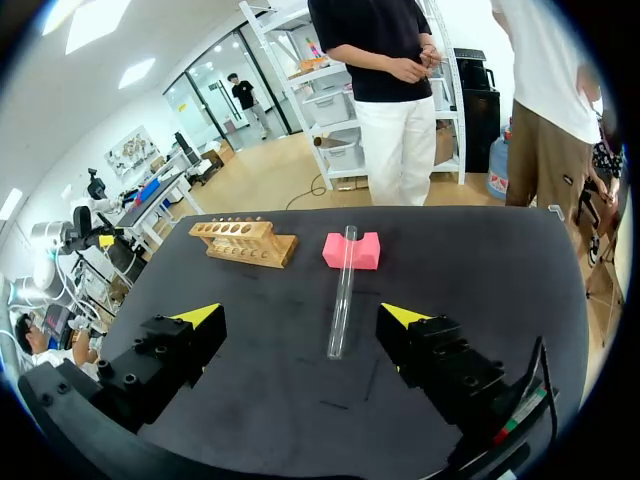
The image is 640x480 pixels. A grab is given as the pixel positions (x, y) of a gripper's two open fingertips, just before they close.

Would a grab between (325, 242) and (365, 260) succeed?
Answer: No

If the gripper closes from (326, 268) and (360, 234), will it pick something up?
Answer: Yes

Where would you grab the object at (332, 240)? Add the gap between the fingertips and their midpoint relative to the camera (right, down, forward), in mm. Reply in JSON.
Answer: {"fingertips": [[325, 264], [382, 261]], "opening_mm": 90, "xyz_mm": [70, 46, 317]}

